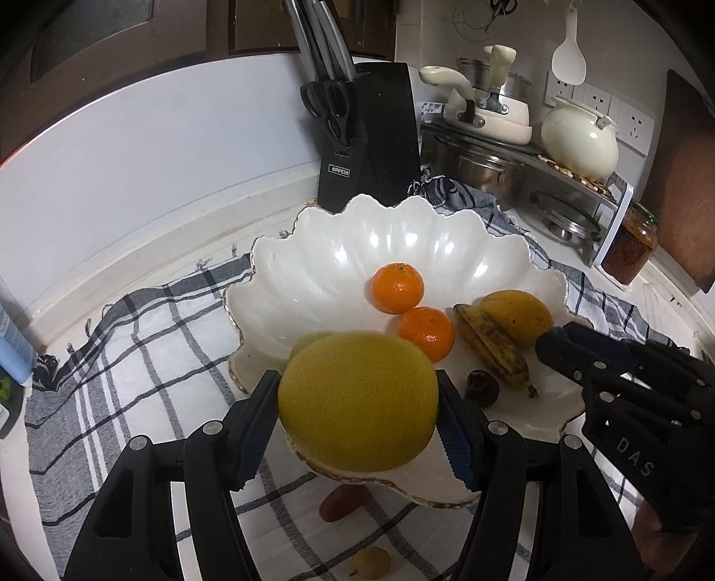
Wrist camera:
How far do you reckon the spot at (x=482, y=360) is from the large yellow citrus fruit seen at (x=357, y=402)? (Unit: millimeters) 166 mm
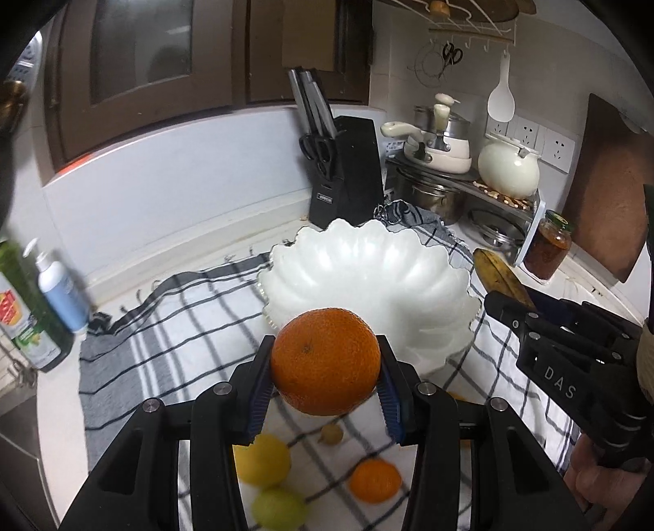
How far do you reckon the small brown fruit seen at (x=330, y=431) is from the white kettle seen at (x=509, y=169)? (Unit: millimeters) 571 mm
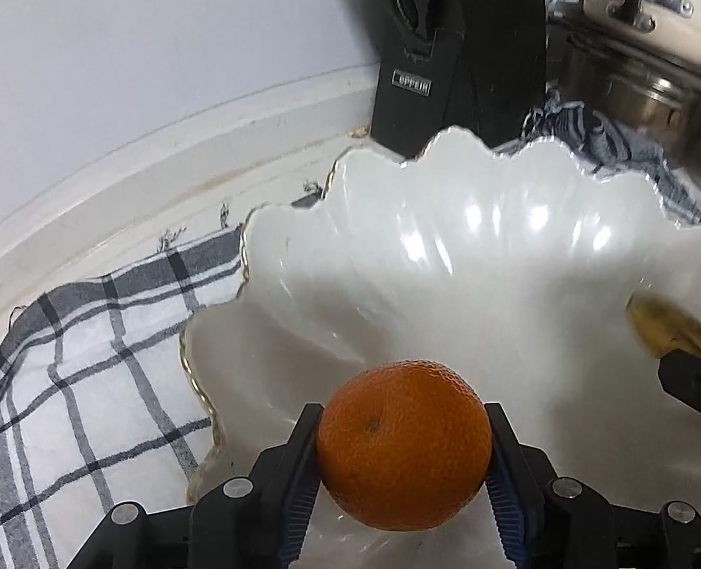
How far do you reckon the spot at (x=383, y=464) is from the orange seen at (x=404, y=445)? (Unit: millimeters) 6 mm
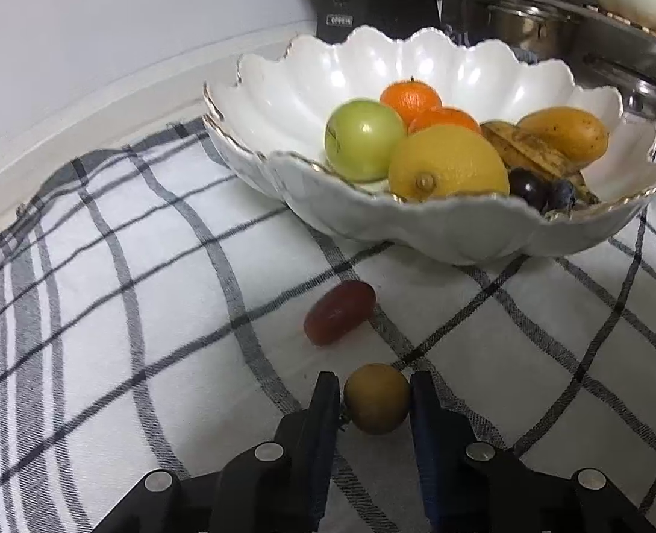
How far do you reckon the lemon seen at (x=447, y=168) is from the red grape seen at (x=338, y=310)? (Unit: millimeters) 70 mm
